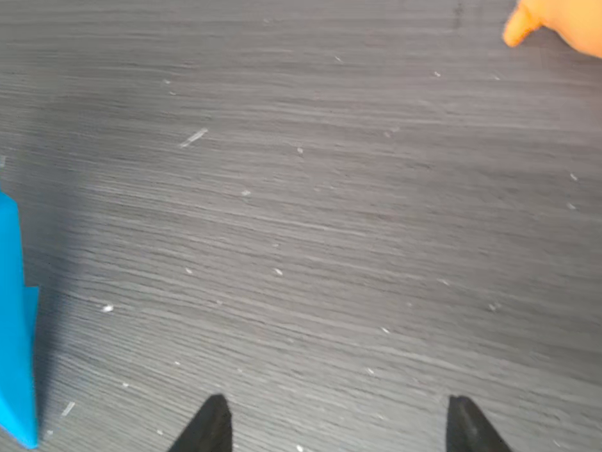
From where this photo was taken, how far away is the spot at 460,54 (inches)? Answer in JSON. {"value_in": 9.4}
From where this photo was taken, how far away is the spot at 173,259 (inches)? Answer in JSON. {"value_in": 11.3}
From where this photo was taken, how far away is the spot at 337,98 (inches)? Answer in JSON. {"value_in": 10.4}
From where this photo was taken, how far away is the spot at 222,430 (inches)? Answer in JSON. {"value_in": 3.9}
